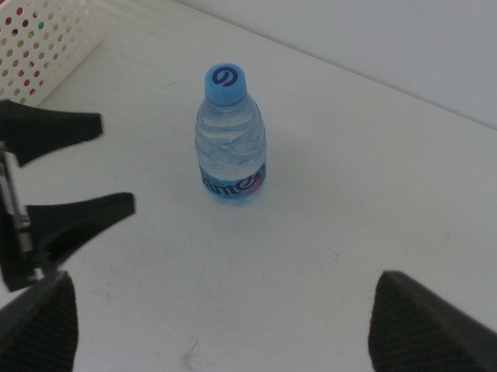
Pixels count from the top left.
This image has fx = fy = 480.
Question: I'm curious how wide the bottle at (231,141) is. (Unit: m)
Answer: 0.061 m

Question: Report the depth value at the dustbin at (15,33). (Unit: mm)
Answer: 504 mm

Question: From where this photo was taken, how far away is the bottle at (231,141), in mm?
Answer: 407 mm

